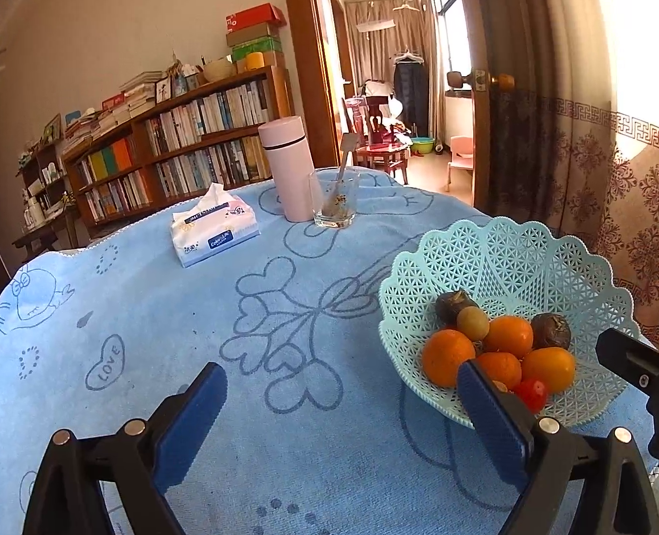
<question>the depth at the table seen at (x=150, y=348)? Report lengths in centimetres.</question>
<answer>26.9 cm</answer>
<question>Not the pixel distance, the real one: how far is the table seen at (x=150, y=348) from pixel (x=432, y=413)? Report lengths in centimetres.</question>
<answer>27.8 cm</answer>
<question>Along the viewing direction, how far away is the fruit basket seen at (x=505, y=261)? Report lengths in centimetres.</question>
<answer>26.1 cm</answer>
